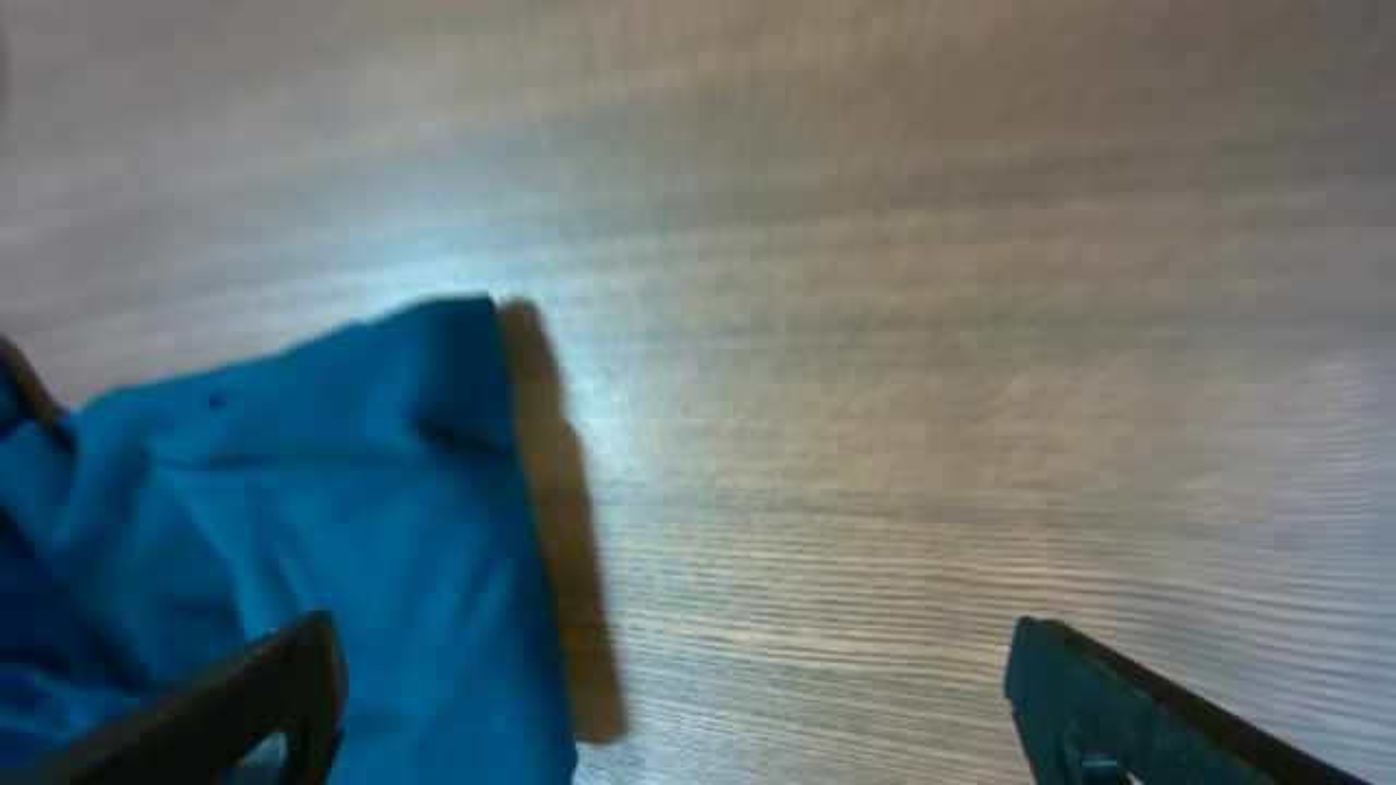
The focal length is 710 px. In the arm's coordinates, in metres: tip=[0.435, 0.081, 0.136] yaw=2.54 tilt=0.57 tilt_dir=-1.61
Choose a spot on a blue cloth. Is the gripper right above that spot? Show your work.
Blue cloth: at (284, 487)
Where the gripper would land: (836, 514)
Offset right in the image ≈ -0.228 m
Offset up in the image ≈ 0.002 m
Image right, in the arm's axes = (cos(yaw), sin(yaw)) = (cos(2.54), sin(2.54)) = (-0.824, 0.566)
Image up, in the arm's axes = (-sin(yaw), cos(yaw)) = (-0.566, -0.824)
Move = offset right · image right + offset up · image up = -0.228 · (-0.824, 0.566) + 0.002 · (-0.566, -0.824) = (0.187, -0.131) m
Target = tip + move = (0.435, 0.081) + (0.187, -0.131) = (0.622, -0.050) m
Length of the move = √(0.187² + (-0.131)²) = 0.228 m
Lined up (within 0.02 m)? 0.228 ≥ 0.02, so no
